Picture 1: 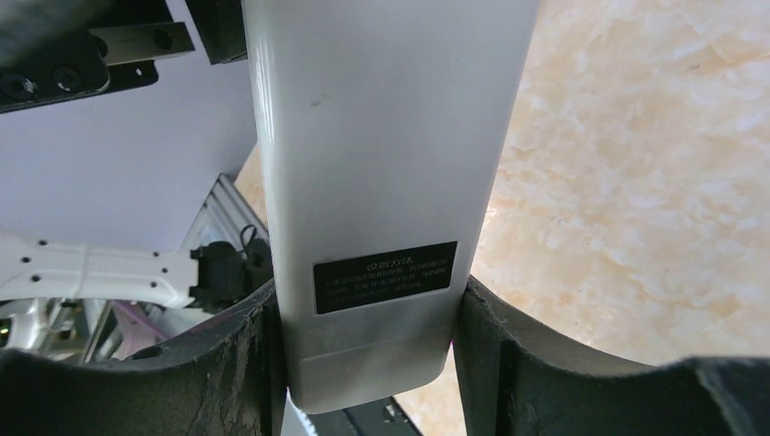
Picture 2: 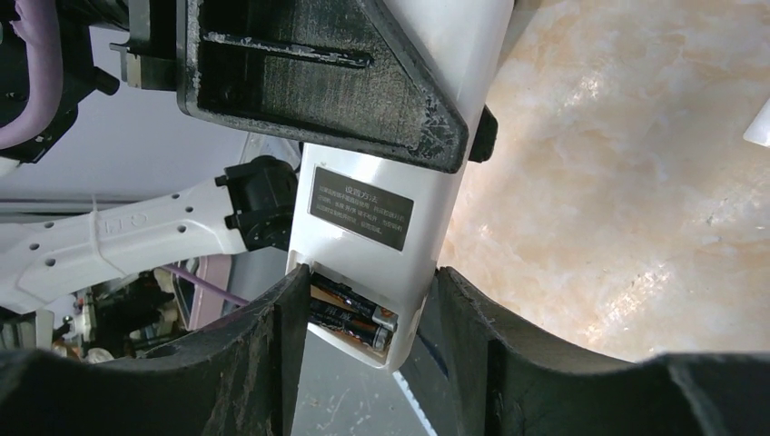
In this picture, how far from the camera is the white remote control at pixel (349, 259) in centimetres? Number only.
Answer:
13.1
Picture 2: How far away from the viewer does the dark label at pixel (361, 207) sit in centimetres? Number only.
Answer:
12.3
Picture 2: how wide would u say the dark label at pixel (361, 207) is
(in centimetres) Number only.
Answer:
1.6
